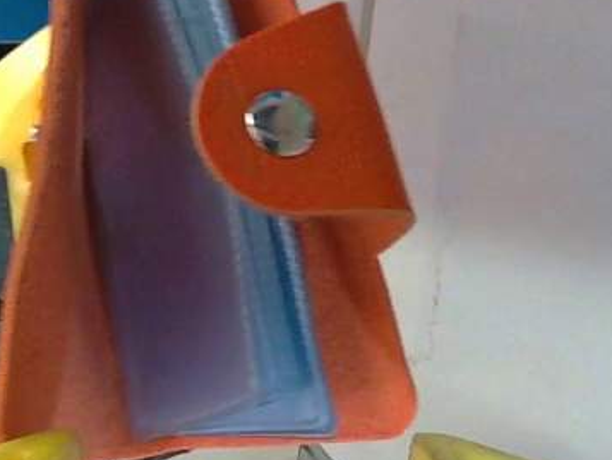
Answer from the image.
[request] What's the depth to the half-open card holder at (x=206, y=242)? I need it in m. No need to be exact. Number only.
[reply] 0.11
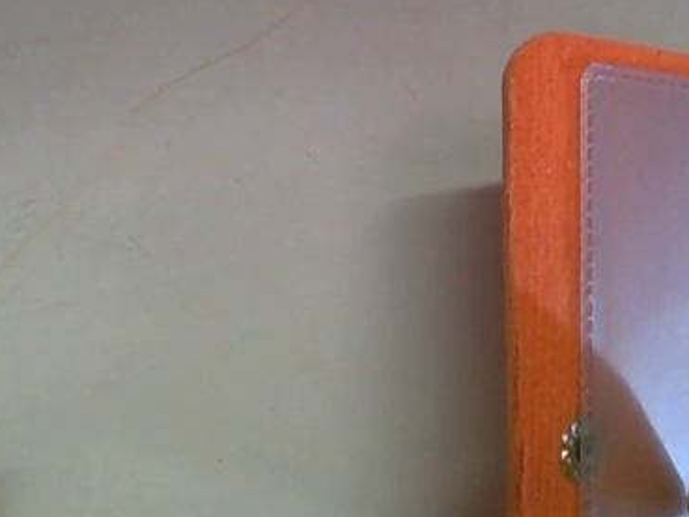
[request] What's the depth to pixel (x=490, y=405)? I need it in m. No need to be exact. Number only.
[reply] 0.12
